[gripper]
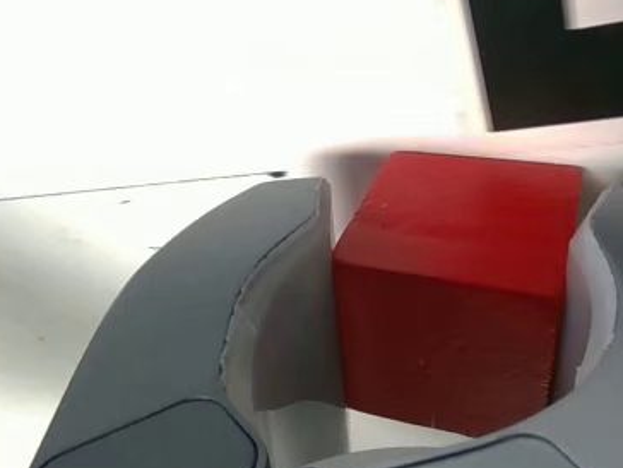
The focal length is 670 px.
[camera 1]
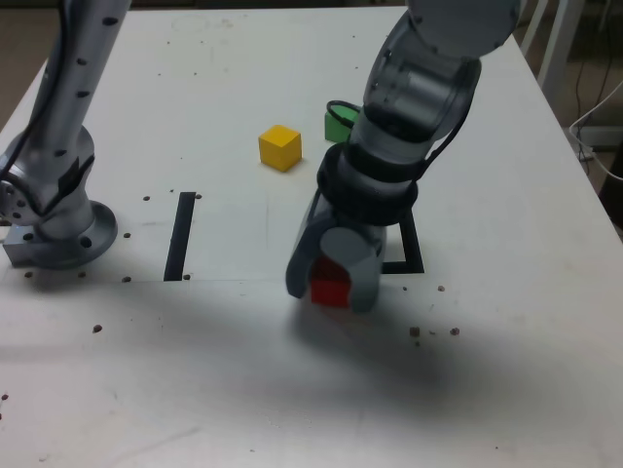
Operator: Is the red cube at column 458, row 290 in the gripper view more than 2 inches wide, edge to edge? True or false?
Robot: false
